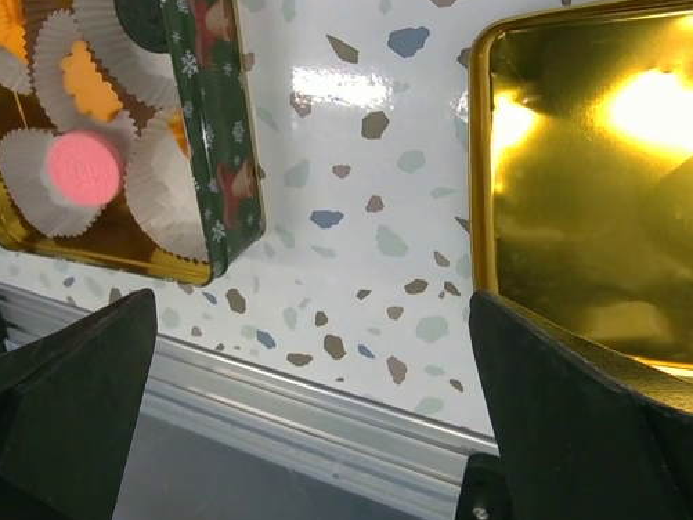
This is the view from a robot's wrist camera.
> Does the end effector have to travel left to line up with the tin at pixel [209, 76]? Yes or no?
yes
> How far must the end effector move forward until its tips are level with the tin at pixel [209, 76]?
Around 13.4 centimetres forward.
